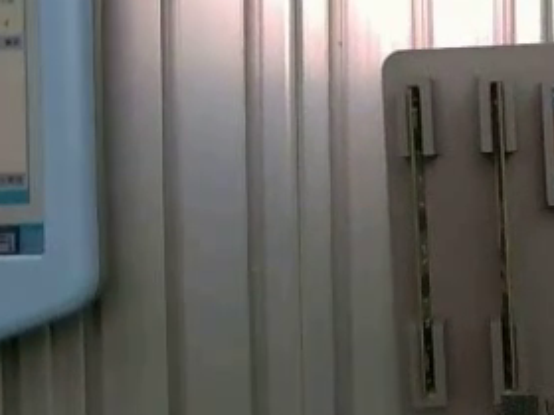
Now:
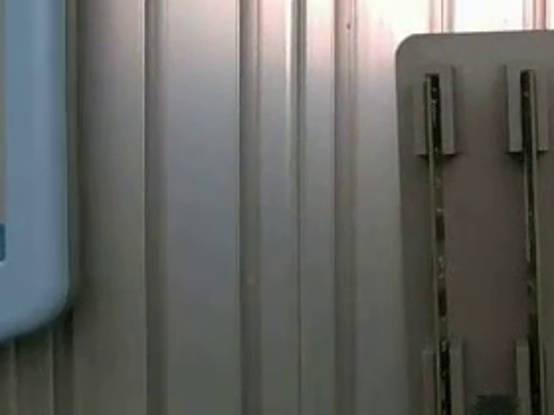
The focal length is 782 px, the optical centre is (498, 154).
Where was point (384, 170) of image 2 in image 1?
[373, 170]
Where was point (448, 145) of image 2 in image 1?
[428, 147]
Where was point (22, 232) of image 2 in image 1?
[58, 229]
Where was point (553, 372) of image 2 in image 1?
[522, 344]
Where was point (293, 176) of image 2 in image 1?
[293, 177]
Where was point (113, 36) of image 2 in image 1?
[133, 56]
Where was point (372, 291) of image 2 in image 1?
[365, 277]
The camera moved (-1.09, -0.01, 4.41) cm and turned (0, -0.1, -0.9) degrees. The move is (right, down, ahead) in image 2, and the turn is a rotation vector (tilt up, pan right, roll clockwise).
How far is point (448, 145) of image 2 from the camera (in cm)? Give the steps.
Same point in image 1: (428, 147)
Lens distortion: small
Without the rotation = (428, 147) rotated by (0, 0.1, 0.9) degrees = (429, 146)
Disparity in x = 429 - 448 = -19 px
Pixels from centre = 429 - 498 = -69 px
Depth = (focal length · move right - pixels from centre · move ahead) / disparity = (782 · (-1.09) - (-69) · 4.41) / (-19) = (-852.38 - (-304.29)) / (-19) = -548.09 / (-19) = 28.8 cm
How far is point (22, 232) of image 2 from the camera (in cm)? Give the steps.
Same point in image 1: (58, 229)
Lens distortion: too large to triangulate
Estimated depth ≈ 28.8 cm
